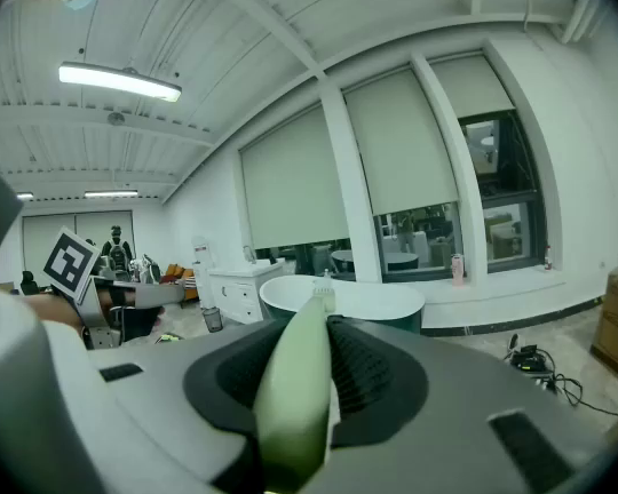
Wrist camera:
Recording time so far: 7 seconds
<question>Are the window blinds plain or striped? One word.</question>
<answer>Plain</answer>
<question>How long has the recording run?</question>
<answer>The recording has run for 7 seconds.</answer>
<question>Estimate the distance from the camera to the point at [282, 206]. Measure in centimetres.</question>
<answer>210</answer>
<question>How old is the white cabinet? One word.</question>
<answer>Unknown</answer>
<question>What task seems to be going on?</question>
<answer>A gripper seems to be holding or moving a long pale green object.</answer>
